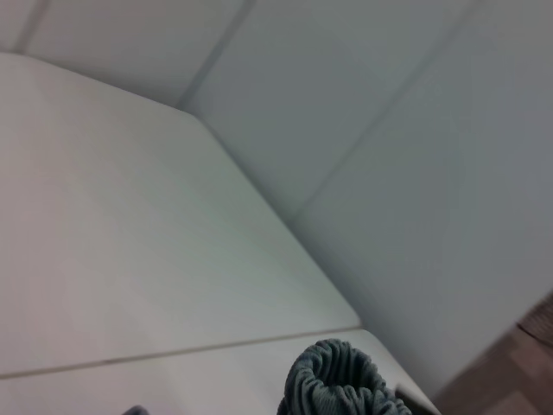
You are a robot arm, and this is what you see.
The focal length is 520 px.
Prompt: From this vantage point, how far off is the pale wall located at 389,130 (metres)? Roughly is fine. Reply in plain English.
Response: The camera sees the pale wall located at 389,130 at a depth of 0.86 m.

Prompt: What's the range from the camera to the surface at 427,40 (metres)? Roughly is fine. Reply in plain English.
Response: Relative to the camera, the surface at 427,40 sits at a depth of 0.83 m.

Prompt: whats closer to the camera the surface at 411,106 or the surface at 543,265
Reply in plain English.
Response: Of the surface at 411,106 and the surface at 543,265, the lower depth value goes to the surface at 543,265.

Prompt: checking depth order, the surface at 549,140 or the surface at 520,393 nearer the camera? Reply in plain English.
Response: Between the surface at 549,140 and the surface at 520,393, the one that comes first in depth is the surface at 549,140.

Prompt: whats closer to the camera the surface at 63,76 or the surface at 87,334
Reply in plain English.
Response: Between the surface at 63,76 and the surface at 87,334, the lens is nearest to the surface at 87,334.

